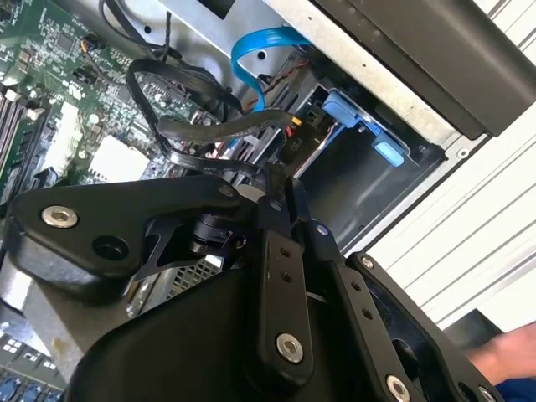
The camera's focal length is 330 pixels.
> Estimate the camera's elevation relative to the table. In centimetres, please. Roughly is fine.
30
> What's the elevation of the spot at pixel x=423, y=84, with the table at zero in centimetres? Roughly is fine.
16
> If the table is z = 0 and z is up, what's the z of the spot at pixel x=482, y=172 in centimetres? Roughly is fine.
0
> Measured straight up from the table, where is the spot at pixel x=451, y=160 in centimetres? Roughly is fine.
16
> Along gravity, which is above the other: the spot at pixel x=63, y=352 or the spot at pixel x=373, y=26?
spot at pixel x=63, y=352
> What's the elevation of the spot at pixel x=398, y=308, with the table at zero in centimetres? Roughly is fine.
23
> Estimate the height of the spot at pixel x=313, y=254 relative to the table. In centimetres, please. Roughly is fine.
21
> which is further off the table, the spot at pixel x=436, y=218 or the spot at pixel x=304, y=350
spot at pixel x=304, y=350
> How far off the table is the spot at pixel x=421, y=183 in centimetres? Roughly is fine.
16
